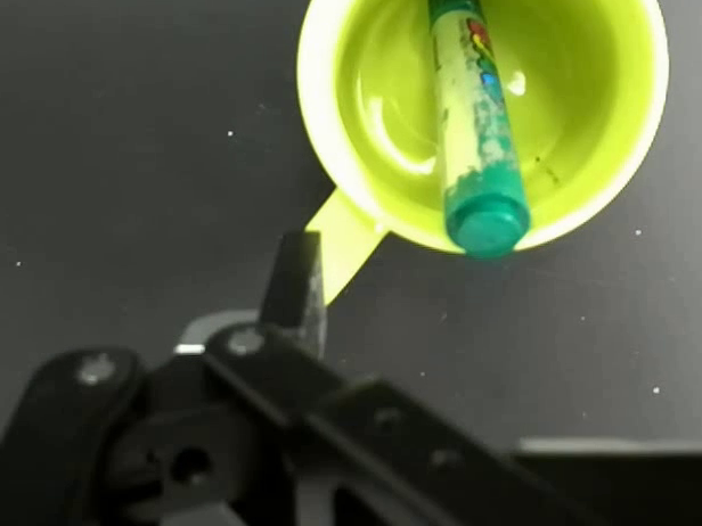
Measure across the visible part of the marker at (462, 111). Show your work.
Physical size ≈ 1.7 cm
Opposite edges: (436, 115), (506, 107)
Size in the image = √((506 − 436)² + (115 − 107)²) = 70 px
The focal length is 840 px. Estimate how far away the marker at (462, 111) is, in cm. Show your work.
Depth = focal length × physical size ÷ size in the image = 840 × 1.7 ÷ 70 = 20.4 cm
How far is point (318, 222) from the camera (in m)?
0.210
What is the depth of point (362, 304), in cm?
29.6
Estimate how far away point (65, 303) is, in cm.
29.9
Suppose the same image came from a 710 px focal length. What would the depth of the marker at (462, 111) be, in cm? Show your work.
Depth = focal length × physical size ÷ size in the image = 710 × 1.7 ÷ 70 = 17.2 cm
